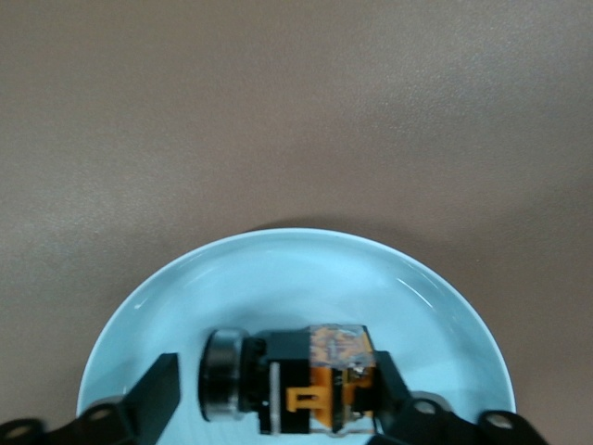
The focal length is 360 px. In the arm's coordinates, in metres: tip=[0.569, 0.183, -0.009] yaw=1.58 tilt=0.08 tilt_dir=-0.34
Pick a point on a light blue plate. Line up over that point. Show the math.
Light blue plate: pixel (306, 279)
Where the gripper would land: (276, 362)
Gap right in the picture ≈ 0.014 m
Gap up in the picture ≈ 0.038 m
Picture right, in the arm's axes = (cos(yaw), sin(yaw)) = (cos(1.58), sin(1.58)) = (-0.009, 1.000)
Picture up, in the arm's axes = (-sin(yaw), cos(yaw)) = (-1.000, -0.009)
Move = gap right × picture right + gap up × picture up = 0.014 × (-0.009, 1.000) + 0.038 × (-1.000, -0.009) = (-0.038, 0.014) m
New position = tip + move = (0.569, 0.183) + (-0.038, 0.014) = (0.531, 0.197) m
Distance to move = √((-0.038)² + 0.014²) = 0.040 m
Lined up already (within 0.02 m)? 0.040 ≥ 0.02, so no
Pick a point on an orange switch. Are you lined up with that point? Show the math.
Orange switch: pixel (296, 380)
Where the gripper would land: (276, 362)
Gap right in the picture ≈ 0.011 m
Gap up in the picture ≈ 0.011 m, ignoring height (the point only appears below the landing spot because of the viewpoint)
Picture right, in the arm's axes = (cos(yaw), sin(yaw)) = (cos(1.58), sin(1.58)) = (-0.009, 1.000)
Picture up, in the arm's axes = (-sin(yaw), cos(yaw)) = (-1.000, -0.009)
Move = gap right × picture right + gap up × picture up = 0.011 × (-0.009, 1.000) + 0.011 × (-1.000, -0.009) = (-0.011, 0.011) m
New position = tip + move = (0.569, 0.183) + (-0.011, 0.011) = (0.558, 0.194) m
Distance to move = √((-0.011)² + 0.011²) = 0.016 m
Lined up (within 0.02 m)? 0.016 < 0.02, so yes
